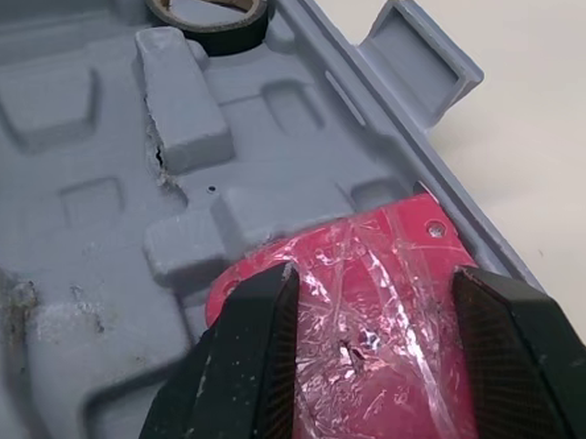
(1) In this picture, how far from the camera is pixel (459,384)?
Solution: 9.3 centimetres
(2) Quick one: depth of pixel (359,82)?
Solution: 15.3 centimetres
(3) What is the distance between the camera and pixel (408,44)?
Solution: 14.5 centimetres
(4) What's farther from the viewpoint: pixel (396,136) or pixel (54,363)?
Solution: pixel (396,136)
